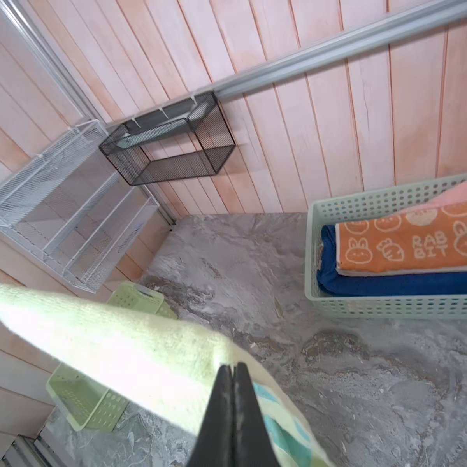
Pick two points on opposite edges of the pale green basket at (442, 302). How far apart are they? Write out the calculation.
Real span ≈ 26.3 cm
Opposite edges: (438, 318), (439, 178)
Span in pixels = √((439 - 438)² + (318 - 178)²) = 140 px
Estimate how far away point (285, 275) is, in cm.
63.6
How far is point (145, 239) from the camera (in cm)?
98.5
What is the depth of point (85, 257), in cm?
73.5
